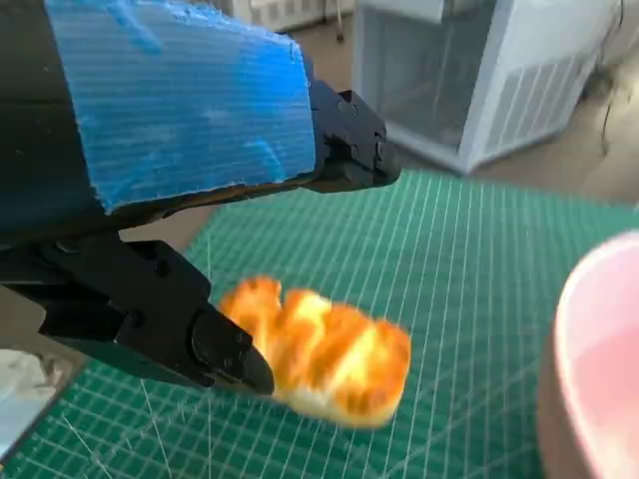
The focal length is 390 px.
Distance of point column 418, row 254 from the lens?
307 mm.

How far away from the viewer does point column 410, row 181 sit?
381 mm.

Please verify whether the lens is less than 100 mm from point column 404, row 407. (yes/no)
No.

